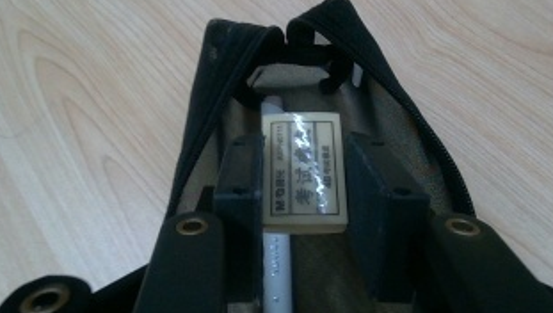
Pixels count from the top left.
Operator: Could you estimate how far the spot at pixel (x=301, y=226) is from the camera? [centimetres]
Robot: It's 9.9 cm away.
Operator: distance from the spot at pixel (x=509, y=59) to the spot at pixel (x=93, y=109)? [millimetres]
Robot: About 234 mm.
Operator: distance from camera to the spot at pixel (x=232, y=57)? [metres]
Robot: Close to 0.143 m.
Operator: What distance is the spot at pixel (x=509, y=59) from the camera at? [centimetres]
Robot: Roughly 21.2 cm.
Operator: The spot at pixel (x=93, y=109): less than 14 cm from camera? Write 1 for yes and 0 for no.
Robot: 0
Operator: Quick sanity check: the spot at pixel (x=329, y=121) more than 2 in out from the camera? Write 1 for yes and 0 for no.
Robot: 1
